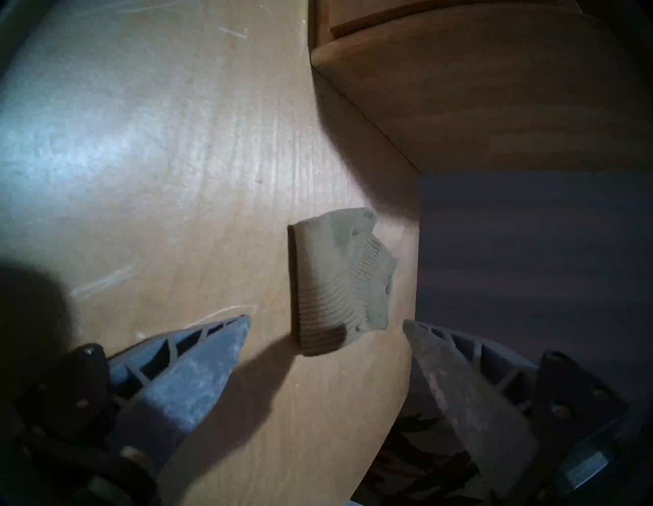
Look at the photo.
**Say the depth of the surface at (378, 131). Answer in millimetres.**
255 millimetres.

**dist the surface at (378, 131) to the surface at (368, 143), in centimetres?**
3.6 centimetres.

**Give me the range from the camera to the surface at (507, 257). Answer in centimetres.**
78.2 centimetres.

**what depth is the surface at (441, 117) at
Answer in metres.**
0.213 metres.

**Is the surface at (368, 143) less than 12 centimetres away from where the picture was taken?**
Nope.

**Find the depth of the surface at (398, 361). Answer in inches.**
14.9 inches.

